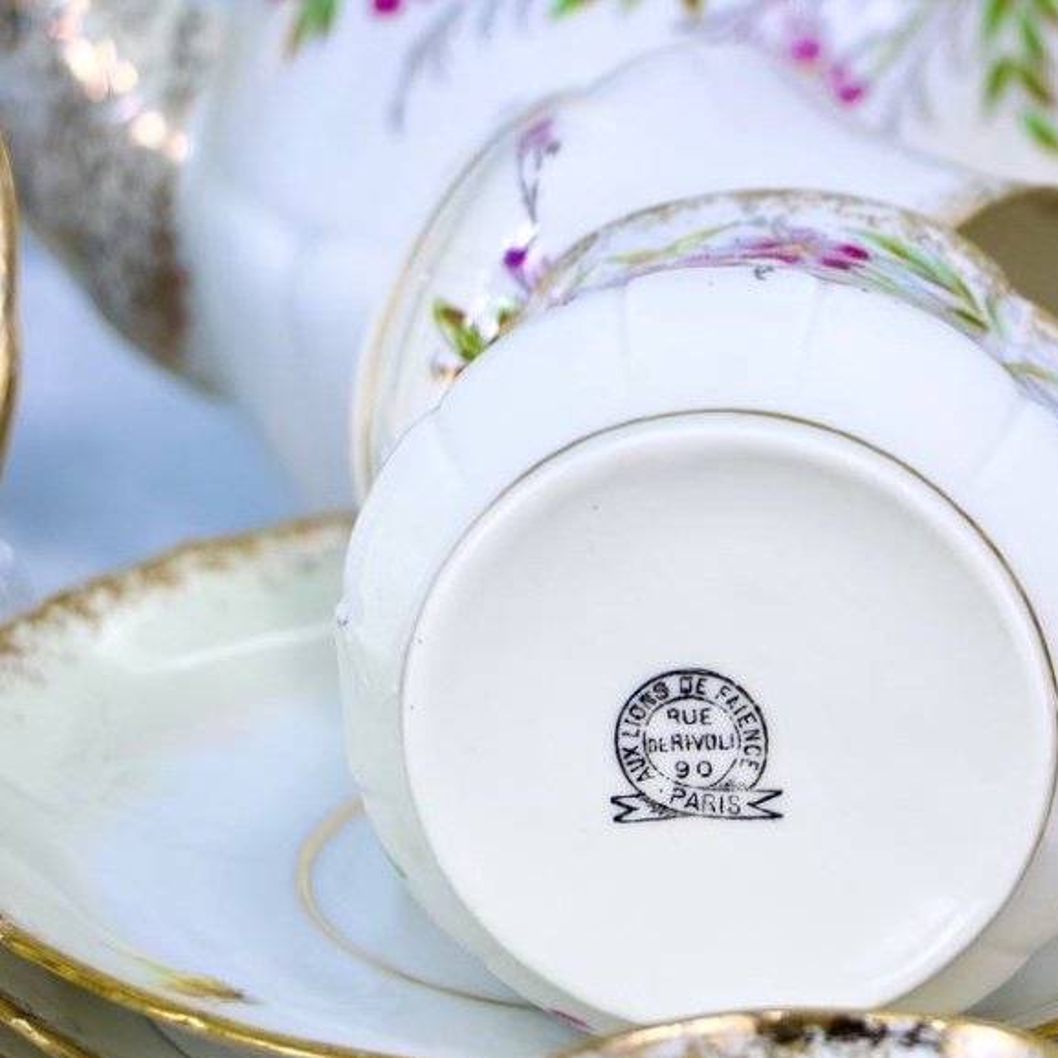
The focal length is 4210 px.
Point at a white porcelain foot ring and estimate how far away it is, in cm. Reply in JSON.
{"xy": [728, 719], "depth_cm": 40.6}
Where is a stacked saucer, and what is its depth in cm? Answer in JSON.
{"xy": [303, 947], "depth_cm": 44.5}
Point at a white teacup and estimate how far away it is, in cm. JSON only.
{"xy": [778, 624], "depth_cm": 40.3}
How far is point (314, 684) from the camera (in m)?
0.508
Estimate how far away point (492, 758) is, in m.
0.408
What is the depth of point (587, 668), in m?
0.405
